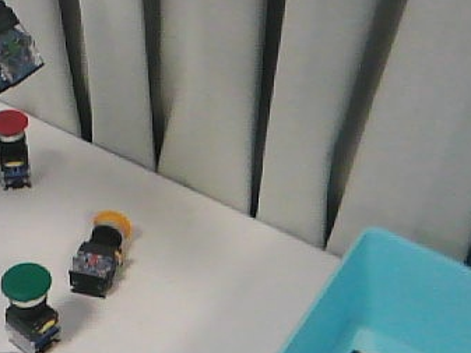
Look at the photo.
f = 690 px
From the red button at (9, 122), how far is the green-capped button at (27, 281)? 21.7 centimeters
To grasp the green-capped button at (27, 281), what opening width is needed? 3.7 centimeters
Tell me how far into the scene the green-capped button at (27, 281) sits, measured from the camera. 53.1 centimeters
